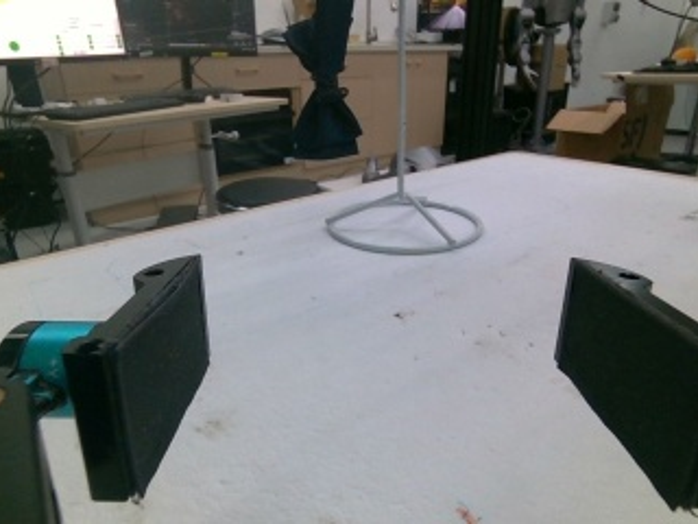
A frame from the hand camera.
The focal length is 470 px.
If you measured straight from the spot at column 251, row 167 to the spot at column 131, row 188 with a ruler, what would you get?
roughly 124.1 cm

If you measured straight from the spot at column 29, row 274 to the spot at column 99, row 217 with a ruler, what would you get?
roughly 234.9 cm

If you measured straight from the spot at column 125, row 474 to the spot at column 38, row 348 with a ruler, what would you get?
roughly 2.5 cm

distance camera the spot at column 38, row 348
It's 7.3 cm away.

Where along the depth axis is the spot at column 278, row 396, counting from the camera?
Roughly 21.5 cm.

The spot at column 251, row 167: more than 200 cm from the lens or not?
Yes

